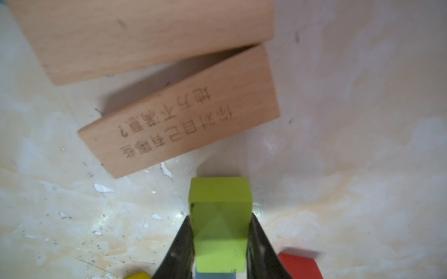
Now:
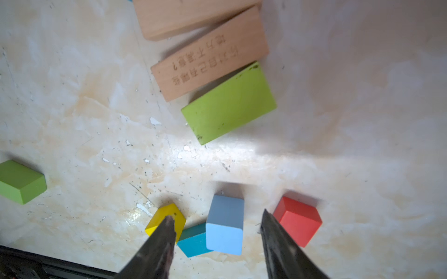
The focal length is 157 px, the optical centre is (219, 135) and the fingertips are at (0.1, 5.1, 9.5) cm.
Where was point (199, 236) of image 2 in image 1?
out of view
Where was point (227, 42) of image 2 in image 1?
[214, 99]
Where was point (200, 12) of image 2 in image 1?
[160, 49]
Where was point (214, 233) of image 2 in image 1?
out of view
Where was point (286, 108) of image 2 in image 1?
[290, 168]
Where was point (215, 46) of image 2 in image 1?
[193, 104]
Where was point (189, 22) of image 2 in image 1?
[143, 63]
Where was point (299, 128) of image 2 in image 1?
[304, 189]
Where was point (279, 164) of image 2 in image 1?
[277, 225]
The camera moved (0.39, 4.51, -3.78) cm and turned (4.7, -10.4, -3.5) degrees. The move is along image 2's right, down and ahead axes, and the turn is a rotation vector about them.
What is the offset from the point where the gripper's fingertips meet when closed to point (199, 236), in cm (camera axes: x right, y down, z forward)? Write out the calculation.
In image 1: out of view, so can't triangulate
Depth by eye ≈ 15.9 cm
Right of the camera ≈ -2.0 cm
Down from the camera ≈ 9.6 cm
Offset = (right, down, depth) - fingertips = (-2.0, 9.6, 15.9) - (0.1, 5.1, 9.5) = (-2.1, 4.5, 6.4) cm
Is that point where the fingertips would close? no
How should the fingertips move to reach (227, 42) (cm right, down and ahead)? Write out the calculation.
In image 1: (214, 99)
Lens distortion: small
Without the rotation = (214, 99) rotated by (-4.7, 10.4, 3.5) degrees = (244, 113)
Disparity in y = 113 - 42 = 71 px
Pixels from centre = 113 - 135 = -22 px
Depth = (focal length × move down - pixels from centre × move ahead) / disparity = (157 × 4.51 - (-22) × (-3.78)) / 71 = (708.07 - 83.16) / 71 = 624.91 / 71 = 8.8 cm
Right of the camera ≈ 0.5 cm
Down from the camera ≈ -4.9 cm
Offset = (right, down, depth) - fingertips = (0.5, -4.9, 8.8) - (0.1, 5.1, 9.5) = (0.4, -10.0, -0.7) cm
Is that point where the fingertips would close? no
